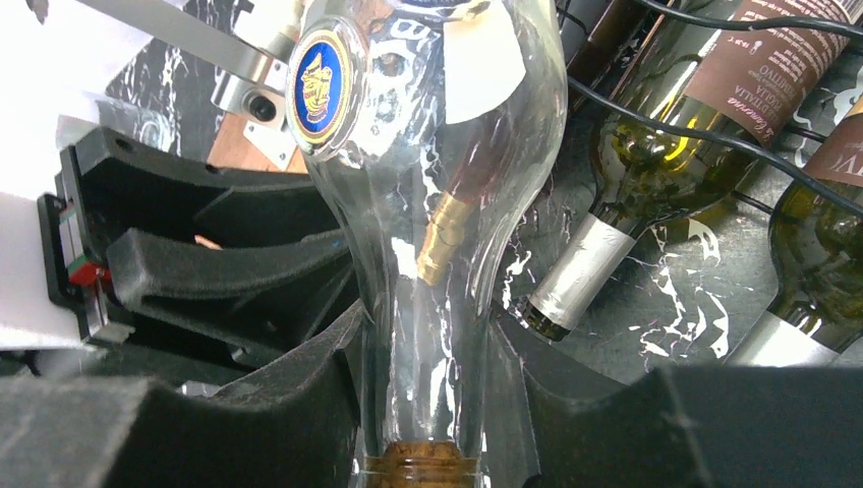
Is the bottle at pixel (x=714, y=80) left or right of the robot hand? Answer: right
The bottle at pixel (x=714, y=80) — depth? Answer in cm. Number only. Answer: 18.2
